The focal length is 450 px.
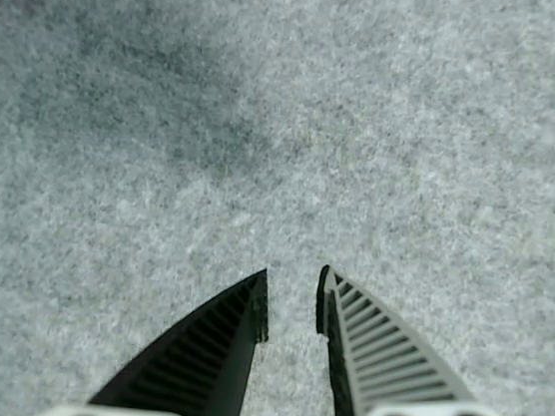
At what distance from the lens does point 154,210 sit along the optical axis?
16.1 centimetres

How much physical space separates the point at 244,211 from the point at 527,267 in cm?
10.6

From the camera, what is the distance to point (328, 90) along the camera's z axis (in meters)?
0.156

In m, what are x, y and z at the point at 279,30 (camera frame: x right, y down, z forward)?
(0.001, -0.060, 0.154)

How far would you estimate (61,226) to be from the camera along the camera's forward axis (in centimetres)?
16.1

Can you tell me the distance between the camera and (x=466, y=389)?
0.268ft

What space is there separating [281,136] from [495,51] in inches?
3.12

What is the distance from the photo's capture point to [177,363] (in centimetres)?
9.2

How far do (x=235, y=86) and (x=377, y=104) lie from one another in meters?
0.050

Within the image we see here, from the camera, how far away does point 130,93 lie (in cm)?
15.6

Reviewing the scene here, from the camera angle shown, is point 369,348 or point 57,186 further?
point 57,186

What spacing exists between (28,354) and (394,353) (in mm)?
137

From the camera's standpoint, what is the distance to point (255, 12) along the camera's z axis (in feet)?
0.504

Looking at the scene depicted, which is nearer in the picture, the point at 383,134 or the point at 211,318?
the point at 211,318

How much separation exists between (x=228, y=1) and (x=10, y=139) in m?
0.087

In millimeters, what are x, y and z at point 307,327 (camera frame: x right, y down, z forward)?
(11, 44, 167)

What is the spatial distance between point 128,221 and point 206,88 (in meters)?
0.054

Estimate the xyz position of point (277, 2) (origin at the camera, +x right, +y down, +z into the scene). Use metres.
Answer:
(0.000, -0.069, 0.153)

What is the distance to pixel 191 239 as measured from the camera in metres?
0.162

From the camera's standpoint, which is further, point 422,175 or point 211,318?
point 422,175

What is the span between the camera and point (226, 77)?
0.156 metres
